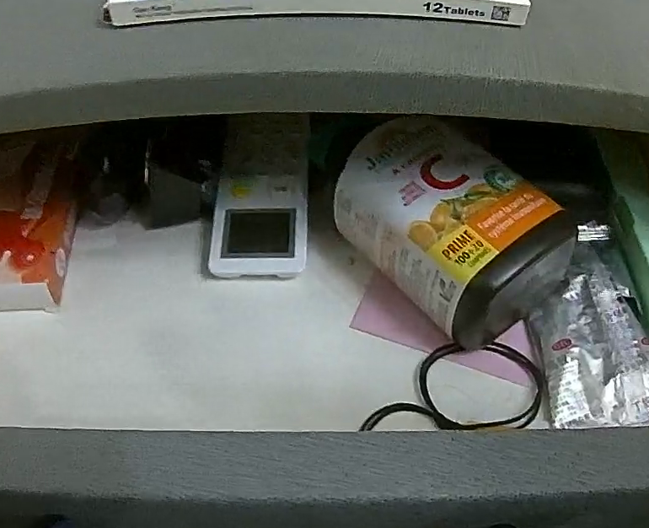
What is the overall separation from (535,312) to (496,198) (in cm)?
5.5

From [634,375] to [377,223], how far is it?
0.406 feet

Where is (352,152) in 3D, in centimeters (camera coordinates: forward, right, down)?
(28.1, 1.3, -5.1)

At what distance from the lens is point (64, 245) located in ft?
0.920

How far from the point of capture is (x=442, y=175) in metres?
0.251

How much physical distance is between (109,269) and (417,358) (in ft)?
0.482

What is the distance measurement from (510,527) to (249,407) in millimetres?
146

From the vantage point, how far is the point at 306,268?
28.2 centimetres

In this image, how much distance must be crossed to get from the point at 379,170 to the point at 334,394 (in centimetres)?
9.3

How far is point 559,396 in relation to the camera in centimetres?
23.5

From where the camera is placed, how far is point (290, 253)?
0.279m

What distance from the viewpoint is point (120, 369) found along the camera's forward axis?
0.825ft

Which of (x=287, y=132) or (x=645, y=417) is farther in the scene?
(x=287, y=132)

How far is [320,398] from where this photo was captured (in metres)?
0.243

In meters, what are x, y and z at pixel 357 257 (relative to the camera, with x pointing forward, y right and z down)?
(0.286, 0.015, -0.003)

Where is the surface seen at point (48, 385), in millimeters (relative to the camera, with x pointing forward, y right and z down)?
(245, -118, 49)

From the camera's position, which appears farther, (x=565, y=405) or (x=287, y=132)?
(x=287, y=132)

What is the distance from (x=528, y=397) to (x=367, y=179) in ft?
0.362

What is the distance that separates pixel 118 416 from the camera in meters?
0.237

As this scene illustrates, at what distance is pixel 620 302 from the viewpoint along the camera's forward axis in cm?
25.5
